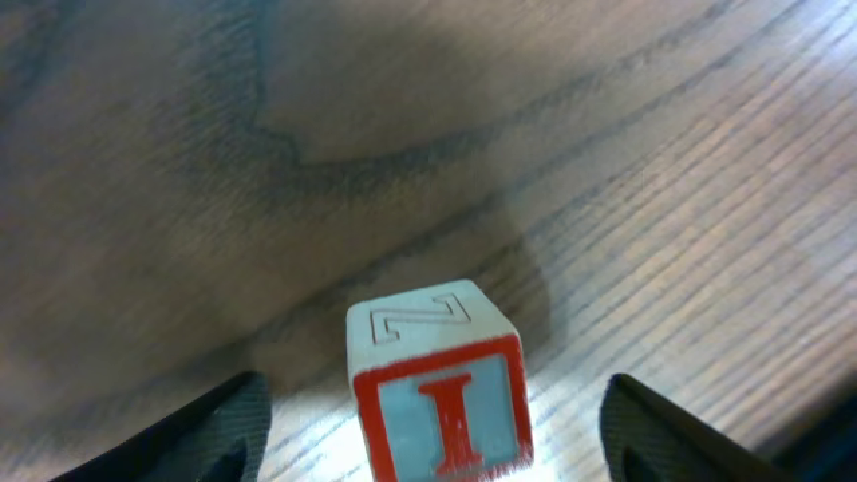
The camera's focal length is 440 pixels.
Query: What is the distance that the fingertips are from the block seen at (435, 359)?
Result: 1 inch
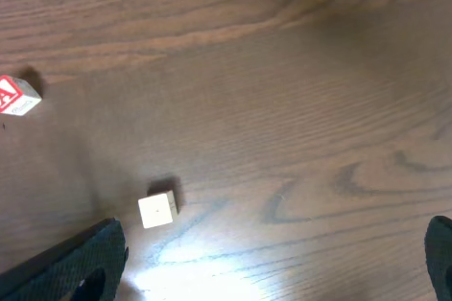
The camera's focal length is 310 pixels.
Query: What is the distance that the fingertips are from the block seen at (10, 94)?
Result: 14 inches
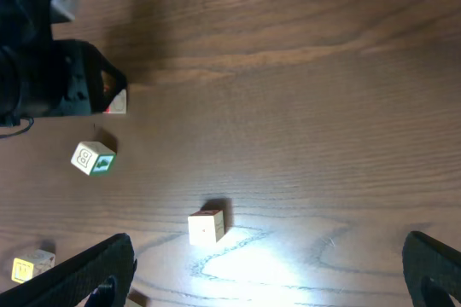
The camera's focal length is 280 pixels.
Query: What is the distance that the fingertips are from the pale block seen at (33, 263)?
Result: 16 inches
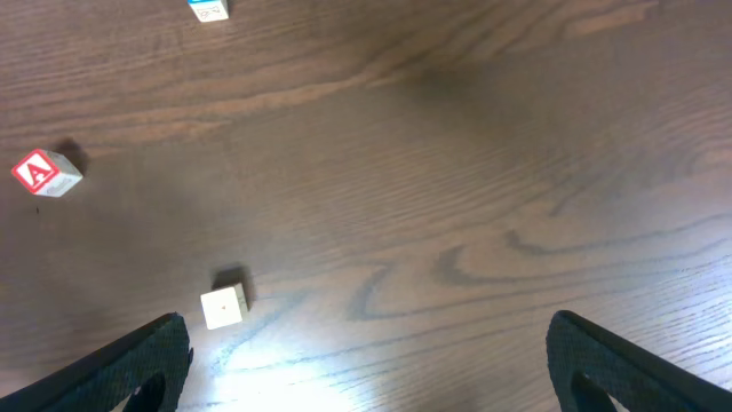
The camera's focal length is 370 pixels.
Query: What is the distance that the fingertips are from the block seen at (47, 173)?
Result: 14 inches
